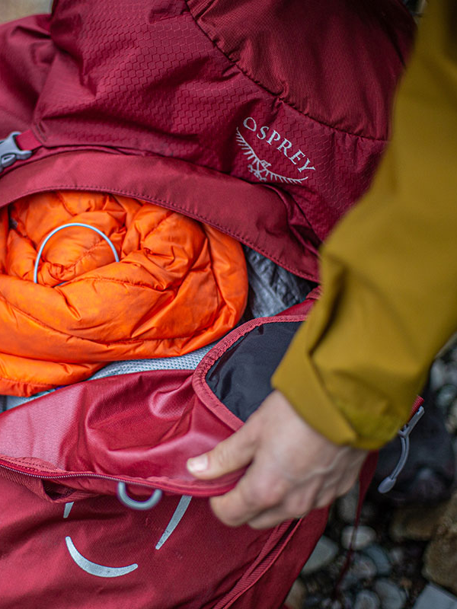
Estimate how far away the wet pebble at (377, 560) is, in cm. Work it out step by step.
Edge pixels: (370, 545), (389, 573)
Actual span ≈ 3.0 cm
Span in the image = √((389 − 370)² + (573 − 545)²) = 34 px
Focal length ≈ 1110 px
Depth = focal length × actual span / span in the image = 1110 × 3.0 / 34 = 97.9 cm
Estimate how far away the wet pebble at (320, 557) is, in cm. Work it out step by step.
Edge pixels: (325, 536), (303, 575)
Actual span ≈ 3.9 cm
Span in the image = √((325 − 303)² + (575 − 536)²) = 45 px
Depth = focal length × actual span / span in the image = 1110 × 3.9 / 45 = 96.2 cm
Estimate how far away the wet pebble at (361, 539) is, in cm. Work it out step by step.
Edge pixels: (341, 537), (375, 537)
Actual span ≈ 3.1 cm
Span in the image = 375 − 341 = 34 px
Depth = focal length × actual span / span in the image = 1110 × 3.1 / 34 = 101.2 cm
